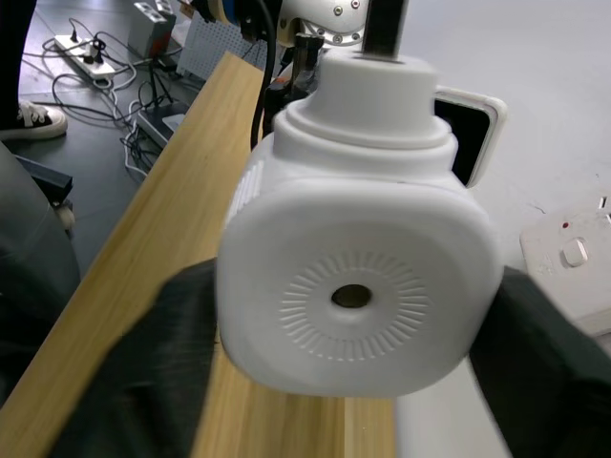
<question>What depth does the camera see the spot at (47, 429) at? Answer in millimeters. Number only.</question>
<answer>205</answer>
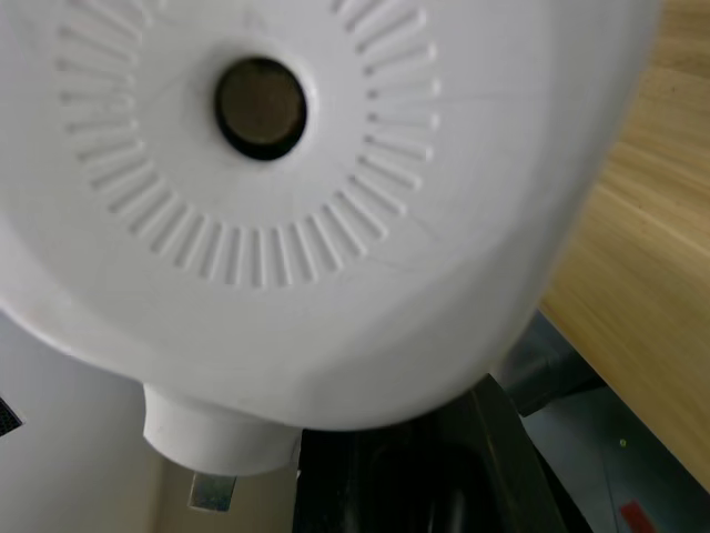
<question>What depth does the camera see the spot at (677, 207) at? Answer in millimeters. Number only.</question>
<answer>255</answer>
